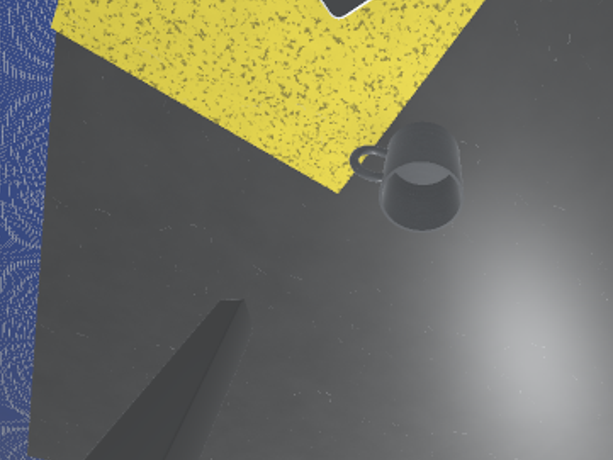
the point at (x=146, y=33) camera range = 48.3 cm
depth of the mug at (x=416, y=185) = 50.7 cm
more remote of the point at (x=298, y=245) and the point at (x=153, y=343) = The point at (x=153, y=343)
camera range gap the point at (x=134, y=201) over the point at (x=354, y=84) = 17.3 cm
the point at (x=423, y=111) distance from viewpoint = 45.7 cm
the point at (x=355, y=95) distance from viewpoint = 46.5 cm
